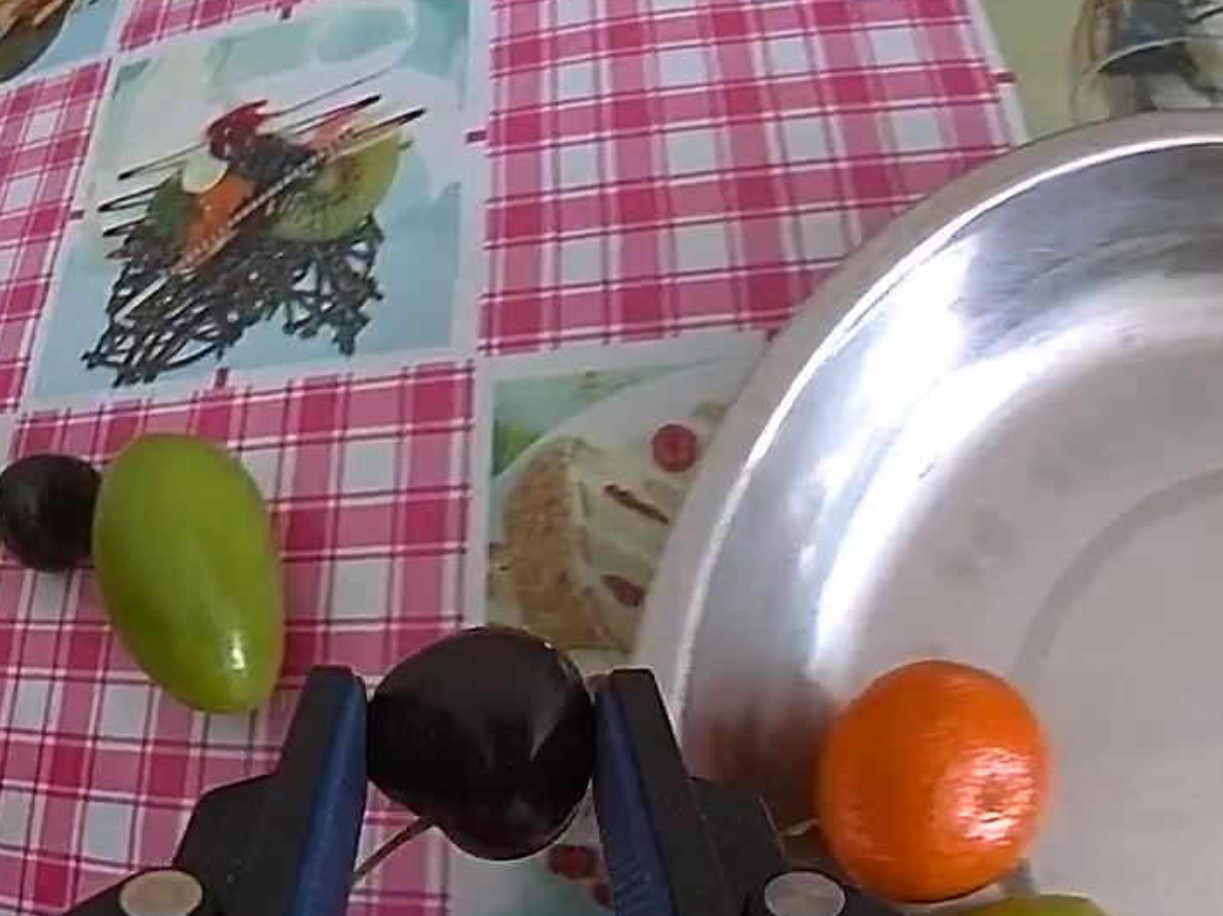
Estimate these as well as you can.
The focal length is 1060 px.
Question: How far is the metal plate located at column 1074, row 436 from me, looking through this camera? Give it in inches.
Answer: 6.9in

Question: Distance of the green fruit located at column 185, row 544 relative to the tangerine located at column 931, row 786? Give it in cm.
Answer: 13.1cm

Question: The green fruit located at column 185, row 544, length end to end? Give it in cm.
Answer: 5.1cm

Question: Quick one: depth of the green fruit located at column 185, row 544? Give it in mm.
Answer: 186mm

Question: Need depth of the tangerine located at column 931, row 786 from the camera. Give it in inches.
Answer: 5.2in

